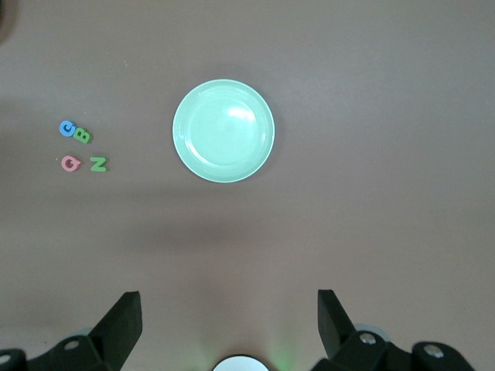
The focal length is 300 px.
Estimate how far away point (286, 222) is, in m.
0.635
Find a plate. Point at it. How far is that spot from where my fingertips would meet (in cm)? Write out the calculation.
Where the fingertips would meet: at (229, 295), depth ≈ 16.4 cm
Plate: at (224, 127), depth ≈ 60.1 cm
Ahead = object depth − fingertip depth = 60.1 − 16.4 = 43.7 cm
Right of the fingertips ≈ -3.9 cm
Down from the fingertips ≈ -17.9 cm
Distance = √(ahead² + right² + down²) = √(43.7² + (-3.9)² + (-17.9)²) = 47.4 cm
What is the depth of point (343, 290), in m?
0.658
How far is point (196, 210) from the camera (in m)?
0.635
